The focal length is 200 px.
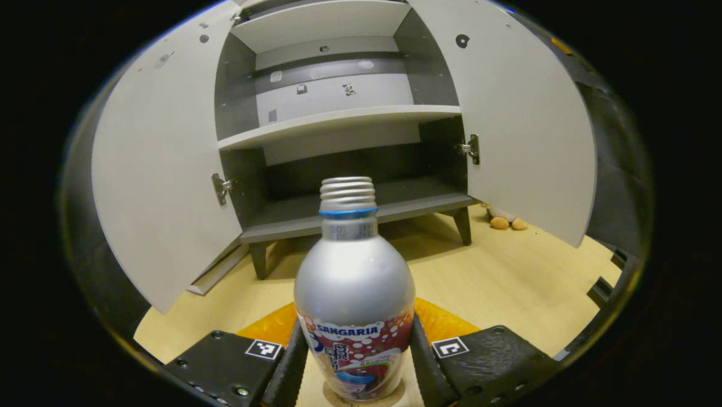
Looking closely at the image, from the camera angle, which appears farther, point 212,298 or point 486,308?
point 212,298

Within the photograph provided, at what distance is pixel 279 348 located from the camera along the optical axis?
6.1cm

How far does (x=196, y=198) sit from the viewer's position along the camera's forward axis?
201 millimetres

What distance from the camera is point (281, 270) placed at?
1.254ft

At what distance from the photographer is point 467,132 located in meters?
0.289

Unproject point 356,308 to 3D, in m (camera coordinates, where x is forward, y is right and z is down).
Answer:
(0.066, -0.002, 0.046)

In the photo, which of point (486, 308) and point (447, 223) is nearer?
point (486, 308)

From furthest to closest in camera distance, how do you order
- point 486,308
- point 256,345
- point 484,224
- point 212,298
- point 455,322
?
point 484,224, point 212,298, point 486,308, point 455,322, point 256,345

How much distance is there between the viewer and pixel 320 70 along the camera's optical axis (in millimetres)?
462

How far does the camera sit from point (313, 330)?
69mm

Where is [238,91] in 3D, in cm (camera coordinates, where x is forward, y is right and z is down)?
(34.6, -31.1, -33.1)

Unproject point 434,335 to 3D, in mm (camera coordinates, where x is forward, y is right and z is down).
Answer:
(74, 38, 77)

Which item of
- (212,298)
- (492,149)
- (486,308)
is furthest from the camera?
(212,298)

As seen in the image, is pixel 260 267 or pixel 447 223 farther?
pixel 447 223

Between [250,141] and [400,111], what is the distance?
267mm

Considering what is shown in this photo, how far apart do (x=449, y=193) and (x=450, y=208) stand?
0.056 m

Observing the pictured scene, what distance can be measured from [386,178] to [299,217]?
11.68 inches

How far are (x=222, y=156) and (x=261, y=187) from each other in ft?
0.624

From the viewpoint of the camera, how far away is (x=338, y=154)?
20.76 inches

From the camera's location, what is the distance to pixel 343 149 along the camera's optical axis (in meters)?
0.529

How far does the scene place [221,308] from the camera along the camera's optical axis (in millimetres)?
255

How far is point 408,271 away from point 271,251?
1.563 ft

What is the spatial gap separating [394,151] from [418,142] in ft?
0.275
